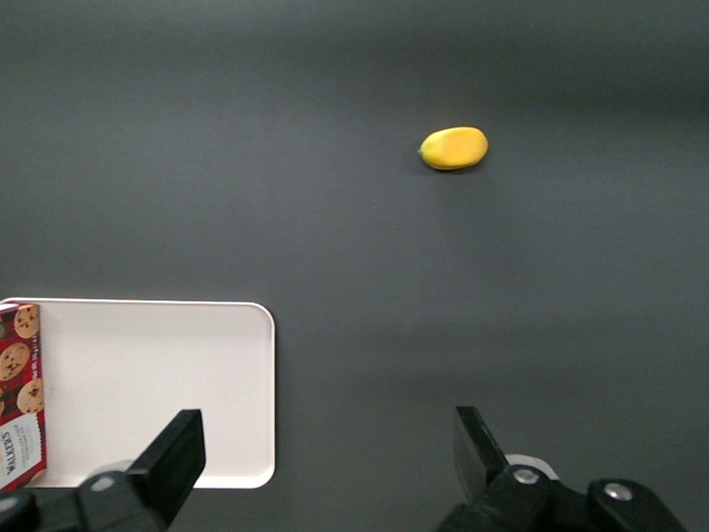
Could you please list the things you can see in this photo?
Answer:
A yellow fruit-like object, a white tray, a red package with cookies pictured on it, and black gripper parts are on or above a dark grey surface.
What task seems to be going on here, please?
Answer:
It looks like objects may be getting picked up and placed on a tray, though the photo alone doesn't confirm it.
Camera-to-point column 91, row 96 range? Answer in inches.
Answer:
21 inches
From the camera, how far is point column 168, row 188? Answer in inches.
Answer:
22 inches
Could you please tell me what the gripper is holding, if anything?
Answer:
Nothing; it appears empty.
